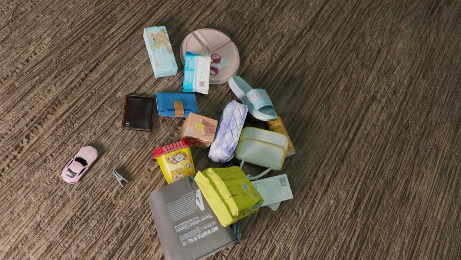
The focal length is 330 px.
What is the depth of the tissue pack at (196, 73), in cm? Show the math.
Edge pixels: (197, 53), (194, 92)
True span ≈ 13.1 cm
Span in the image = sqrt((197 - 194)^2 + (92 - 53)^2) = 39 px
Depth = focal length * true span / span in the image = 330 * 13.1 / 39 = 110.8 cm
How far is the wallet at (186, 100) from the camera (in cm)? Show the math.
Edge pixels: (156, 104), (197, 105)
True span ≈ 13.7 cm
Span in the image = sqrt((197 - 156)^2 + (105 - 104)^2) = 41 px
Depth = focal length * true span / span in the image = 330 * 13.7 / 41 = 110.3 cm
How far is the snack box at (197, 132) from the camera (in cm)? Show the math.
Edge pixels: (183, 126), (214, 135)
True span ≈ 10.7 cm
Span in the image = sqrt((214 - 183)^2 + (135 - 126)^2) = 32 px
Depth = focal length * true span / span in the image = 330 * 10.7 / 32 = 110.3 cm
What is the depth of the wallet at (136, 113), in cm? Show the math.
Edge pixels: (139, 95), (136, 130)
True span ≈ 11.2 cm
Span in the image = sqrt((139 - 136)^2 + (130 - 95)^2) = 35 px
Depth = focal length * true span / span in the image = 330 * 11.2 / 35 = 105.6 cm
